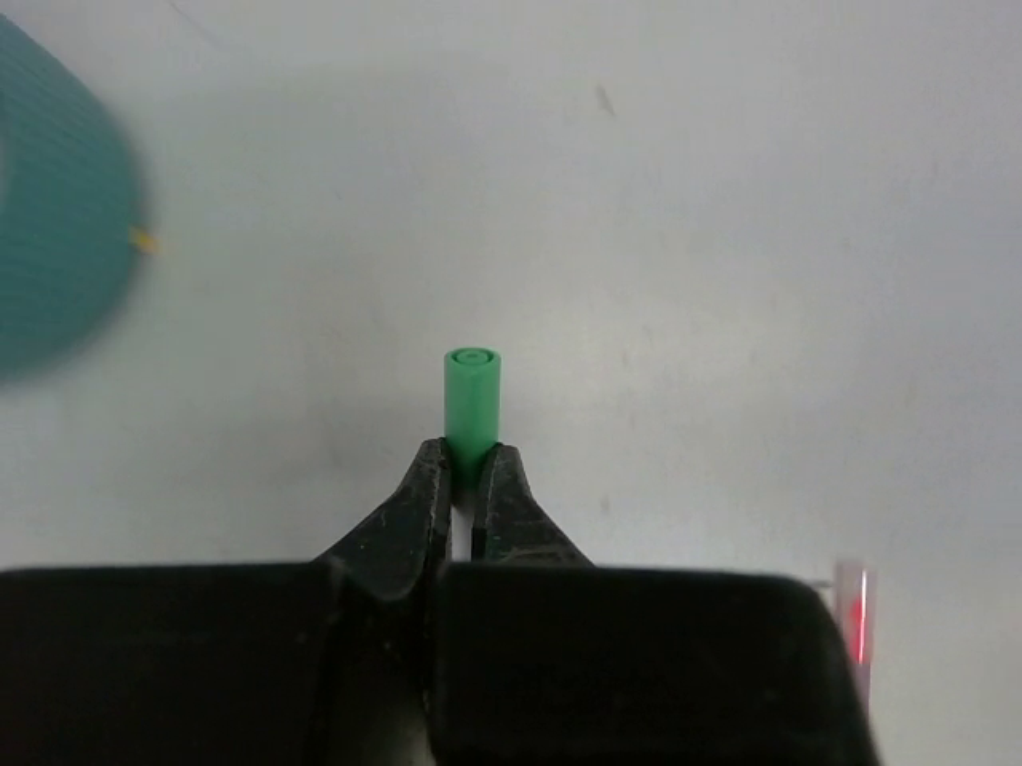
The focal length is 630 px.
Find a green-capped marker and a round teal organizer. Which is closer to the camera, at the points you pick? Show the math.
Green-capped marker: at (470, 367), depth ≈ 14.4 cm
Round teal organizer: at (69, 174), depth ≈ 21.7 cm
Depths: 14.4 < 21.7
Closer to the camera: green-capped marker
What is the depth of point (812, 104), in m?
0.293
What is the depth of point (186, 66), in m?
0.291
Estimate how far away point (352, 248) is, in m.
0.288
